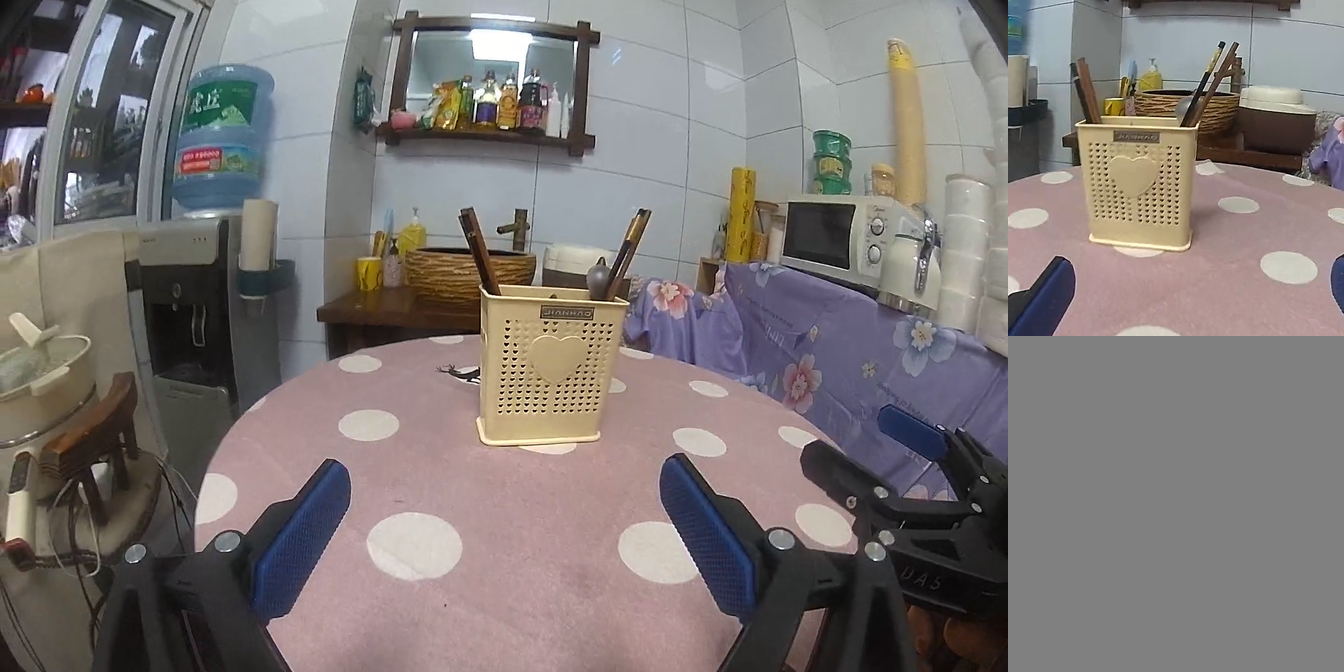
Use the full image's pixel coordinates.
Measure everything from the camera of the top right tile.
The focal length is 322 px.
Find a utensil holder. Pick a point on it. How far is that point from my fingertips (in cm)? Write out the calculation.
Where the fingertips would meet: pixel (1205, 255), depth ≈ 12.9 cm
Utensil holder: pixel (1139, 184), depth ≈ 36.6 cm
Forward = object depth − fingertip depth = 36.6 − 12.9 = 23.7 cm
Right of the fingertips ≈ -7.4 cm
Down from the fingertips ≈ -1.5 cm
Distance = √(forward² + right² + down²) = √(23.7² + (-7.4)² + (-1.5)²) = 24.9 cm
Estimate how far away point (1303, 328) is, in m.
0.26
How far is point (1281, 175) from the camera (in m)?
0.70
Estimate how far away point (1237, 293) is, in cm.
31.4
